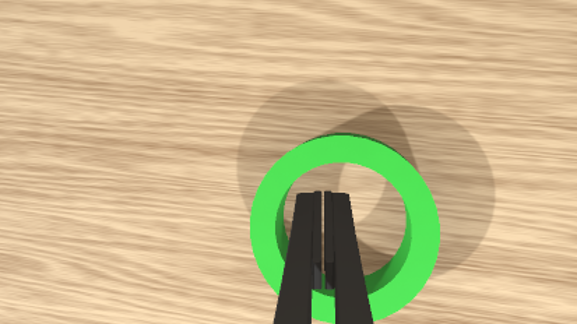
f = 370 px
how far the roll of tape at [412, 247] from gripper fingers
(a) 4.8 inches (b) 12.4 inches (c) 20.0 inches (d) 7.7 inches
(a)
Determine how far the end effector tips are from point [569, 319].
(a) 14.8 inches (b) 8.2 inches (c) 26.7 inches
(b)
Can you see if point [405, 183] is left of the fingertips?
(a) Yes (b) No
(b)
